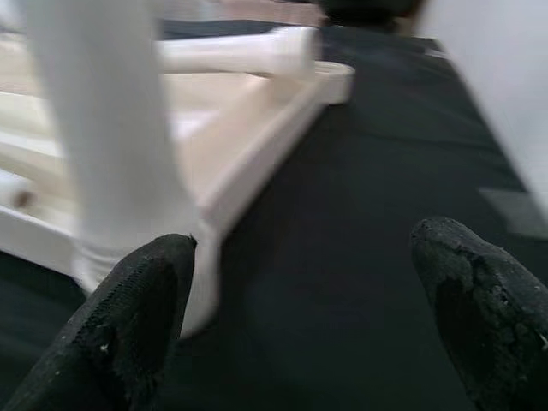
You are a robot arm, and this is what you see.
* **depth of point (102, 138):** 11 centimeters
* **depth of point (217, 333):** 18 centimeters
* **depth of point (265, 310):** 19 centimeters
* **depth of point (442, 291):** 8 centimeters
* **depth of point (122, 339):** 6 centimeters
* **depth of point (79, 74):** 10 centimeters
